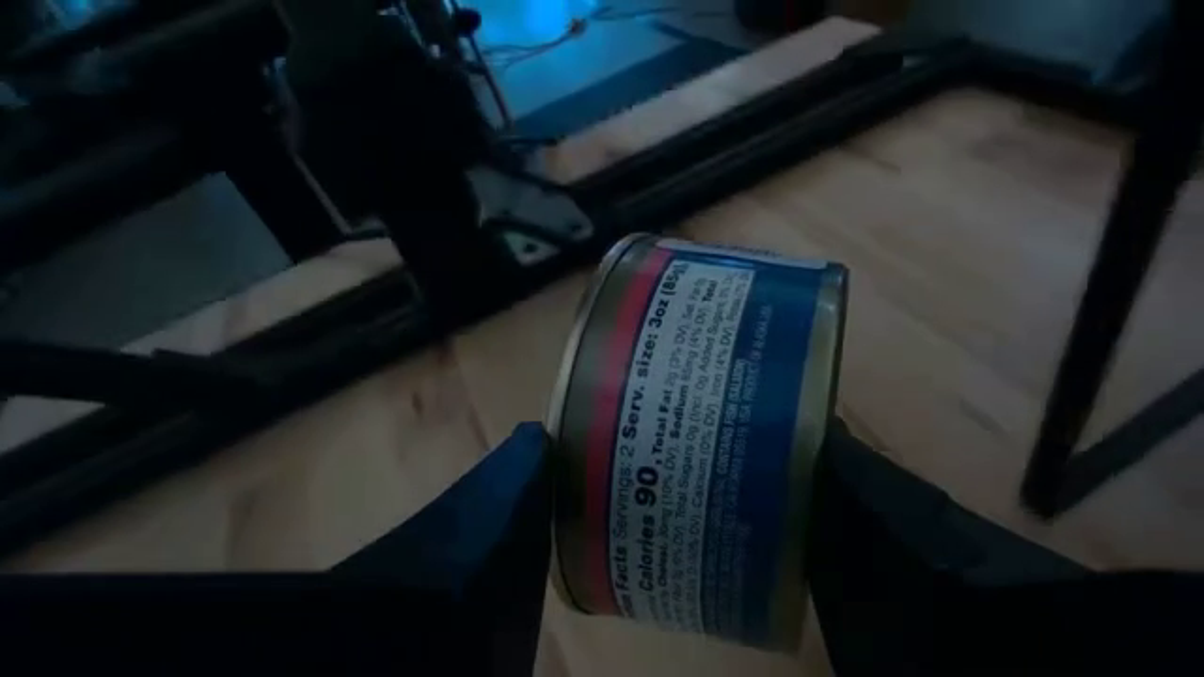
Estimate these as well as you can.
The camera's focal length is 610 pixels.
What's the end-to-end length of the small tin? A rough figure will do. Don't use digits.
seven centimetres
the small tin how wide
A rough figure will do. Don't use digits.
four centimetres
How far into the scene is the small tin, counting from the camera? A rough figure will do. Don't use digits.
nine centimetres
